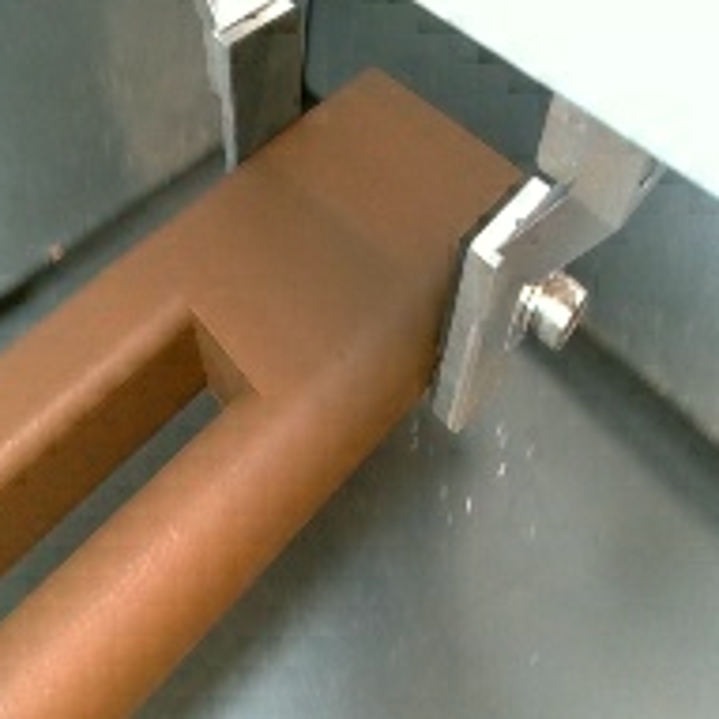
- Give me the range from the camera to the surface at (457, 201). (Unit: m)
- 0.159 m
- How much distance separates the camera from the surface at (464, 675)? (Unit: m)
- 0.137 m
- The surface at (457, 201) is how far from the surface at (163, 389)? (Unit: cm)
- 8.5 cm
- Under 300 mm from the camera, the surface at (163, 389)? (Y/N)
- Y
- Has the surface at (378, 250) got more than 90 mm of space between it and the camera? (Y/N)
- Y
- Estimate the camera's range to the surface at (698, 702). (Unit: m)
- 0.138 m
